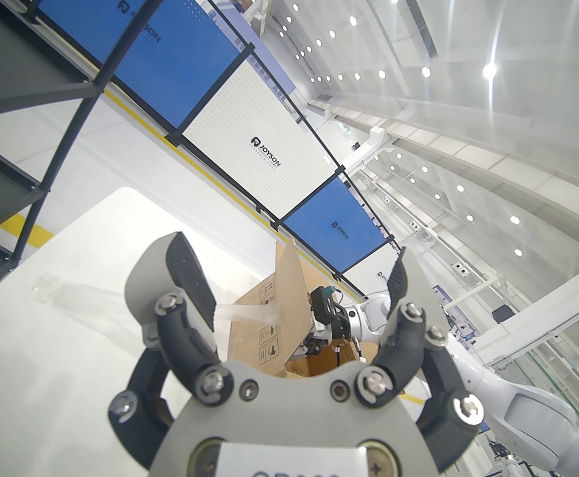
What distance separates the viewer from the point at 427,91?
5.402m

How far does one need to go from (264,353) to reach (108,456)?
0.809 ft

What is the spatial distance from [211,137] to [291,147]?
0.848 metres

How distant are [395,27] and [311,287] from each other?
659.3 cm

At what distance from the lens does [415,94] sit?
18.760ft

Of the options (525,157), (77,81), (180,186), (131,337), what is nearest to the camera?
(131,337)

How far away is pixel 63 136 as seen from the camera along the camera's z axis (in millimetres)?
494

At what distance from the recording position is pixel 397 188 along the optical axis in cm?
721.1

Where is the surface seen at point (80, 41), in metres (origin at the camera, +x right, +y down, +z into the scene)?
(-1.836, -1.692, 1.608)

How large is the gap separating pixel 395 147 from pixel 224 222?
6616 millimetres

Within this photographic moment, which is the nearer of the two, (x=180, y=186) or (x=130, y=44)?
(x=130, y=44)

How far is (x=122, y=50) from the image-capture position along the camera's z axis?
1.382 ft

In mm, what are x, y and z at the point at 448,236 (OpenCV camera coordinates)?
(4848, -52, 6677)

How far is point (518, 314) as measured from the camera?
4.666 meters

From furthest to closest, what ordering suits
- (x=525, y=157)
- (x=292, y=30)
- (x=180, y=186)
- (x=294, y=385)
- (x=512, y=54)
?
(x=292, y=30), (x=525, y=157), (x=512, y=54), (x=180, y=186), (x=294, y=385)

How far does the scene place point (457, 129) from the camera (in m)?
5.326

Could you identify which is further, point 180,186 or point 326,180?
point 326,180

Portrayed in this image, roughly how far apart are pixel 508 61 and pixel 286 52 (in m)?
5.777

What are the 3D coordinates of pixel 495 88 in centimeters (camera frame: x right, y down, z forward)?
(424.6, -319.9, 412.8)

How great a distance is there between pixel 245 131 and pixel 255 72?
1.712 ft

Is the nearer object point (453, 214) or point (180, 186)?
point (180, 186)

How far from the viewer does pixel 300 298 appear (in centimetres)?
35.8

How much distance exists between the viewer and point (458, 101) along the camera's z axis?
16.334 feet
